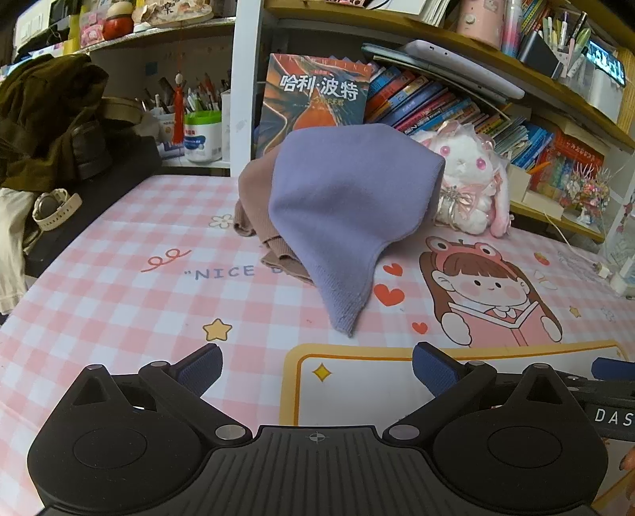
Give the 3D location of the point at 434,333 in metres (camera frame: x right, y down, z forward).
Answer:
(0.115, 0.059, 0.274)

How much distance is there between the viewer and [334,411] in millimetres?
203

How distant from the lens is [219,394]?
200 millimetres

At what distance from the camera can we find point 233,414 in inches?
7.47

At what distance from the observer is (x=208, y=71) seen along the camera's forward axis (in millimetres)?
593

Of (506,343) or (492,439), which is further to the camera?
(506,343)

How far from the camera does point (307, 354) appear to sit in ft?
0.79

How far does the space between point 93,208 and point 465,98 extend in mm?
680

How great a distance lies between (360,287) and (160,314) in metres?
0.20

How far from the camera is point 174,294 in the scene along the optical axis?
272mm

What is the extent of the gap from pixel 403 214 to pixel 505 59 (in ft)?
1.32

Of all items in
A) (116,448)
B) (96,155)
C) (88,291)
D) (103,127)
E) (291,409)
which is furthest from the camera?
(103,127)

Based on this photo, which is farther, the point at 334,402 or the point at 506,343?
the point at 506,343

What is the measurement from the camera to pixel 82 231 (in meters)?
0.33

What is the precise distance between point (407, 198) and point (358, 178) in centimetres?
5.2

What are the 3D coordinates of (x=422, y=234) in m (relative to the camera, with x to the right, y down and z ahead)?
(0.156, -0.059, 0.426)

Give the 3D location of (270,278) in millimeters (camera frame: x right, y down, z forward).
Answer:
(-51, 5, 309)

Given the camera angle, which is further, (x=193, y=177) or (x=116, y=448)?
(x=193, y=177)

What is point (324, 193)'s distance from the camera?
0.977ft

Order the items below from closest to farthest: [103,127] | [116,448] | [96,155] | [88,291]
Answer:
[116,448] < [88,291] < [96,155] < [103,127]

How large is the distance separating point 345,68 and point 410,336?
392 mm

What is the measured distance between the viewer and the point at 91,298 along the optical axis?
24.7 centimetres

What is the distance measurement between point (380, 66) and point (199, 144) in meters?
0.38
